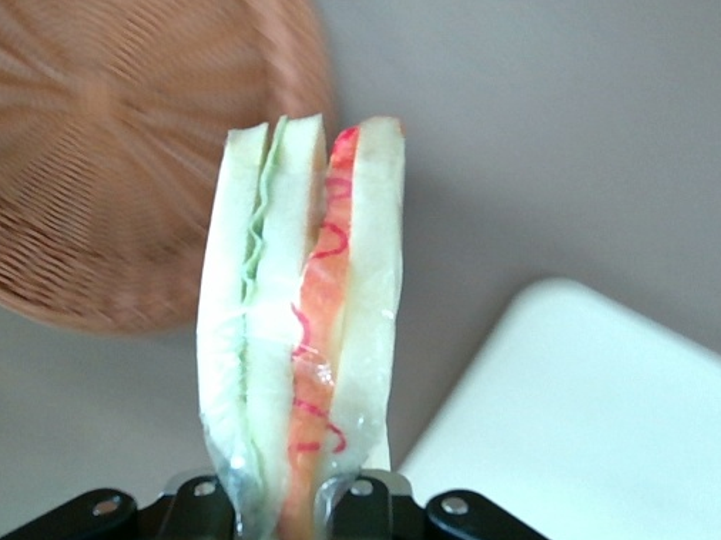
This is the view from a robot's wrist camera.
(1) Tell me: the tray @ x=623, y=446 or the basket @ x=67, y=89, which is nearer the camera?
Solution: the basket
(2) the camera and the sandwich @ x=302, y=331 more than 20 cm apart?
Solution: no
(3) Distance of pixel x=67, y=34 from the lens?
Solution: 33 cm
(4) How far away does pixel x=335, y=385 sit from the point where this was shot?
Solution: 12 cm
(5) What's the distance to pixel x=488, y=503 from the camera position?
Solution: 11 cm
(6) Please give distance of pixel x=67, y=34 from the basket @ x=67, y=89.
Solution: 3 cm
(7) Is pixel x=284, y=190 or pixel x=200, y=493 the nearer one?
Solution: pixel x=200, y=493
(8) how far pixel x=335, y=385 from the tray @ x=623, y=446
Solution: 39 cm
